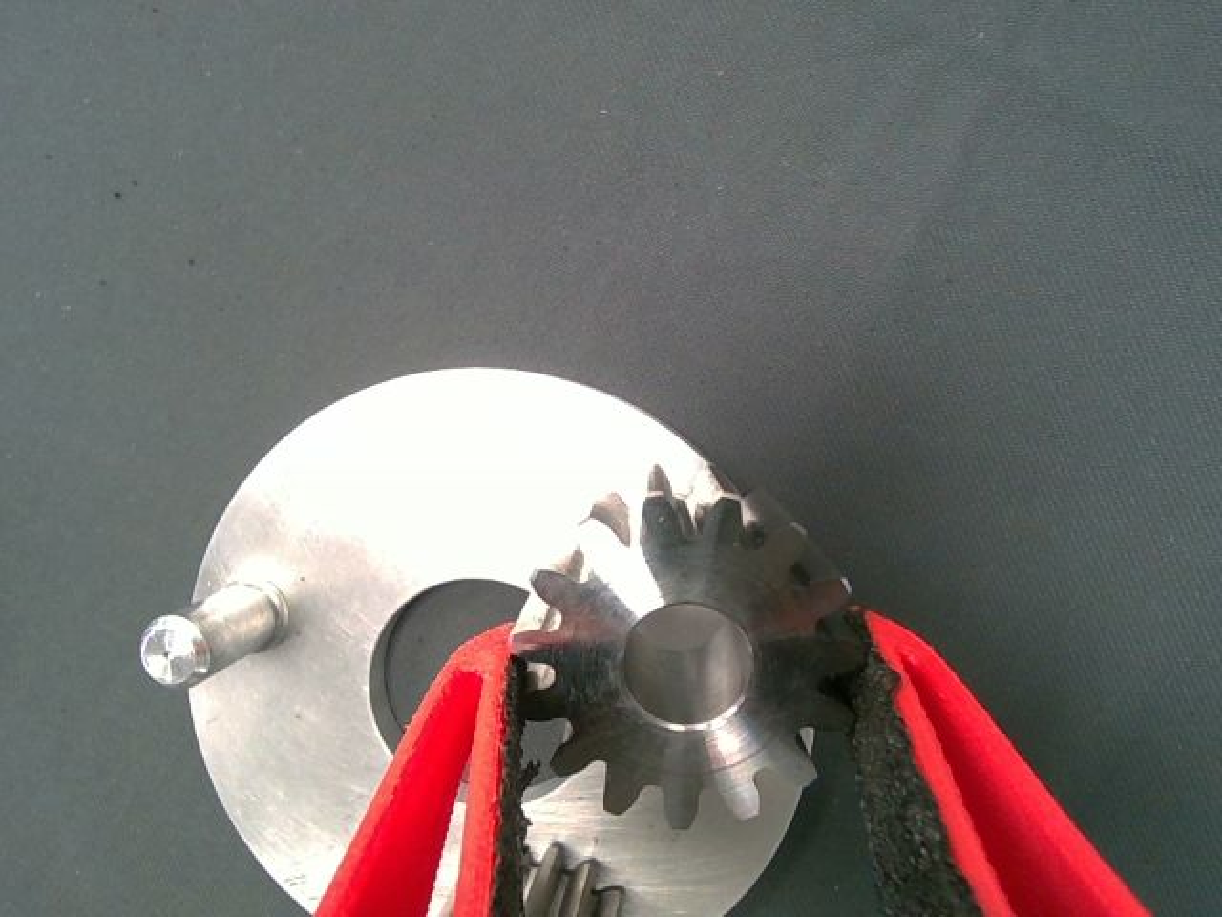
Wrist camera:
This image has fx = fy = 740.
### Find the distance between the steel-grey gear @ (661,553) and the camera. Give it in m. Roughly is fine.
0.08

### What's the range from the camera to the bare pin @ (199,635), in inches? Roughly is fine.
5

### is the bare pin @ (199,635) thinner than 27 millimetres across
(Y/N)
Y

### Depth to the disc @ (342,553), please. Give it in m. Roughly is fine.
0.16

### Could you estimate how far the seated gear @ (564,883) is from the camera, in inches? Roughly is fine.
6

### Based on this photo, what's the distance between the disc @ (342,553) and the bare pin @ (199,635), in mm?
31

